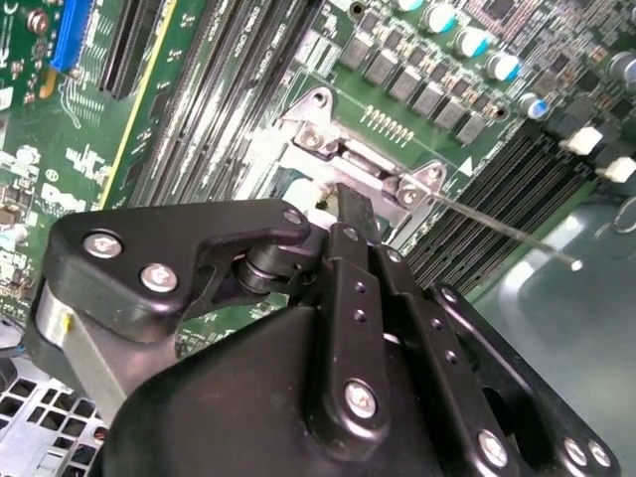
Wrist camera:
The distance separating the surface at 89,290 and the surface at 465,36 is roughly 13.3 cm.
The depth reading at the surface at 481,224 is 17.4 cm.
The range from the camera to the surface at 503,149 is 15.8 cm.
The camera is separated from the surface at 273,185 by 16.7 cm.
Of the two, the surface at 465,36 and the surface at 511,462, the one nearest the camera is the surface at 511,462.
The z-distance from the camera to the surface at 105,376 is 6.6 cm.
